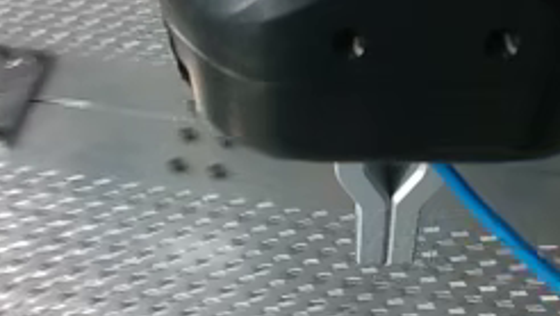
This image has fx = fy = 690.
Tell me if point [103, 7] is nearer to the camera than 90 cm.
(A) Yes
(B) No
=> A
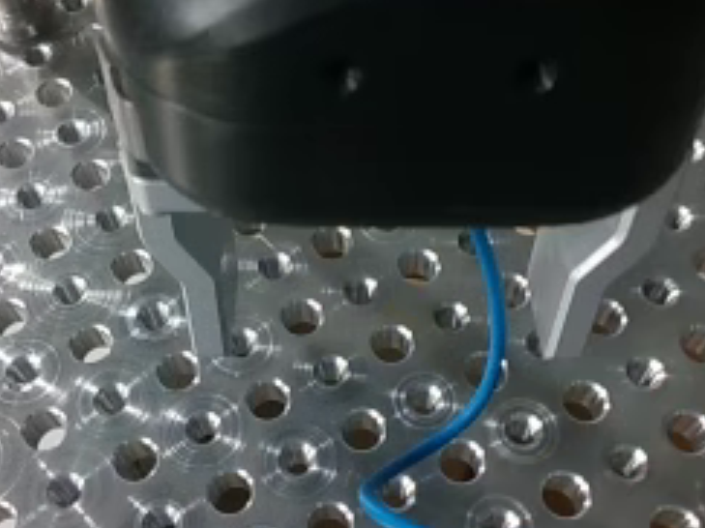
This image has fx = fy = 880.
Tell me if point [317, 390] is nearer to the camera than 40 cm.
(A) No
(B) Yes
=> B
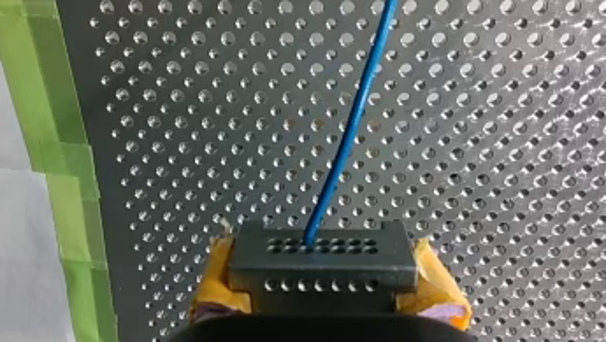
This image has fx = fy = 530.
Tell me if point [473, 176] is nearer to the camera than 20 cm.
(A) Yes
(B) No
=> B
